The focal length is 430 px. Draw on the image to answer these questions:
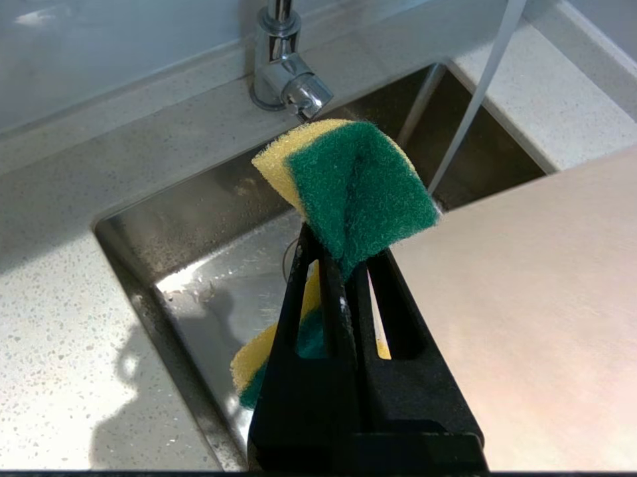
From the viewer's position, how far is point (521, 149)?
58.2 centimetres

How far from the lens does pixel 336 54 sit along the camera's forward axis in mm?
596

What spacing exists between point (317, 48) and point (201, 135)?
0.703 feet

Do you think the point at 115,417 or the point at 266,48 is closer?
the point at 115,417

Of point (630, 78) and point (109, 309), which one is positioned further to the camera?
point (630, 78)

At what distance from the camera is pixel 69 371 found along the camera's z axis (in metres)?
0.348

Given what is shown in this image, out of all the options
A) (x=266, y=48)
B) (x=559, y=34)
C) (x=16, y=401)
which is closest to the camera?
(x=16, y=401)

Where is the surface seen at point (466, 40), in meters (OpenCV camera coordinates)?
(0.218, -0.292, 0.651)

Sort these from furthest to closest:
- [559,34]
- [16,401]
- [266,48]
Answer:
[559,34], [266,48], [16,401]

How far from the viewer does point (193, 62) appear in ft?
1.643

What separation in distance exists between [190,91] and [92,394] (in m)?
0.353

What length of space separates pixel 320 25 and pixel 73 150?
0.344m

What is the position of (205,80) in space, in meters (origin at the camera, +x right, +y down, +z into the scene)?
(-0.138, -0.192, 0.522)

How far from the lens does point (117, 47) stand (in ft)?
1.438

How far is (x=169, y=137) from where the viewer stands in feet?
1.621

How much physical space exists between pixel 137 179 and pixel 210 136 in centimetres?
9.7

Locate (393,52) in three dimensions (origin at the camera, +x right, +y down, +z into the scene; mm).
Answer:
(105, -261, 616)

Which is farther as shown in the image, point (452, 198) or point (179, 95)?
point (452, 198)

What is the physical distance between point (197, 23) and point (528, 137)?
1.415 ft

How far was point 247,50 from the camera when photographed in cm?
51.9

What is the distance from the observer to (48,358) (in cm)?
35.0

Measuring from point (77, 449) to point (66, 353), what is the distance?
0.256 ft

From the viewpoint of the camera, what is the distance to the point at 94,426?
1.096 ft
